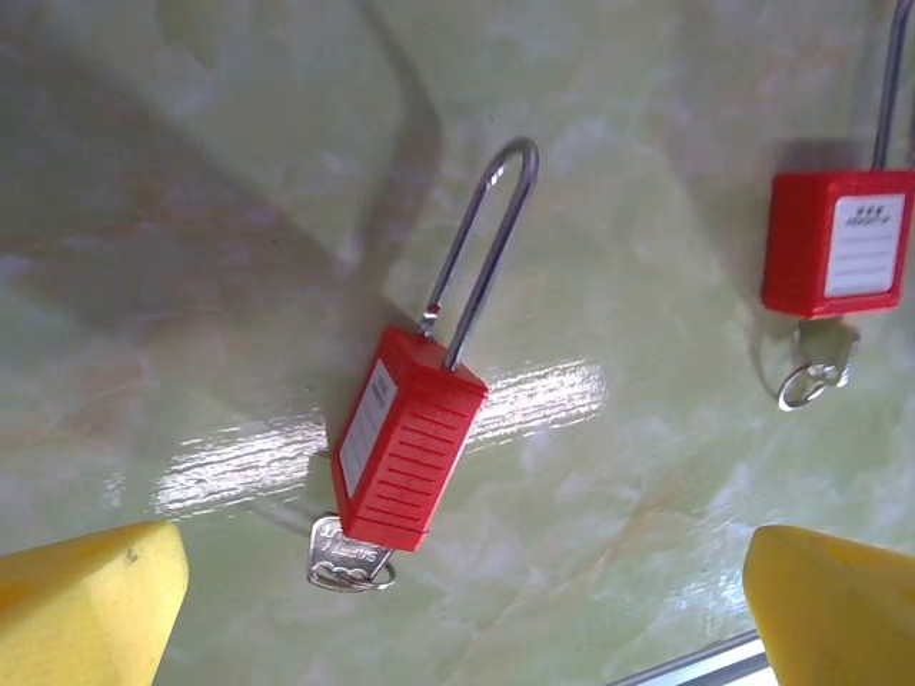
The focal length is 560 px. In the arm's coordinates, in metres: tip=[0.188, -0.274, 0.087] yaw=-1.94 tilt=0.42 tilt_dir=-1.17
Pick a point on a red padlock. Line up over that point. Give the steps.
Red padlock: at (408, 450)
Where the gripper would land: (415, 437)
Error right in the picture: about -0.002 m
Error up in the picture: about -0.003 m
Picture right, in the arm's axes = (cos(yaw), sin(yaw)) = (cos(-1.94), sin(-1.94)) = (-0.361, -0.933)
Picture up, in the arm's axes = (-sin(yaw), cos(yaw)) = (0.933, -0.361)
Move = error right * picture right + error up * picture up = -0.002 * (-0.361, -0.933) + (-0.003) * (0.933, -0.361) = (-0.002, 0.003) m
New position = tip + move = (0.188, -0.274) + (-0.002, 0.003) = (0.186, -0.271) m
Length of the move = sqrt((-0.002)^2 + 0.003^2) = 0.004 m
Lined up to begin with (within 0.02 m)? 0.004 < 0.02, so yes
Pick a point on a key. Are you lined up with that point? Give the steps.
Key: at (350, 559)
Where the gripper would land: (415, 437)
Error right in the picture: about -0.013 m
Error up in the picture: about -0.054 m
Picture right, in the arm's axes = (cos(yaw), sin(yaw)) = (cos(-1.94), sin(-1.94)) = (-0.361, -0.933)
Picture up, in the arm's axes = (-sin(yaw), cos(yaw)) = (0.933, -0.361)
Move = error right * picture right + error up * picture up = -0.013 * (-0.361, -0.933) + (-0.054) * (0.933, -0.361) = (-0.046, 0.032) m
New position = tip + move = (0.188, -0.274) + (-0.046, 0.032) = (0.142, -0.242) m
Length of the move = sqrt((-0.046)^2 + 0.032^2) = 0.056 m
Lined up (within 0.02 m)? 0.056 >= 0.02, so no
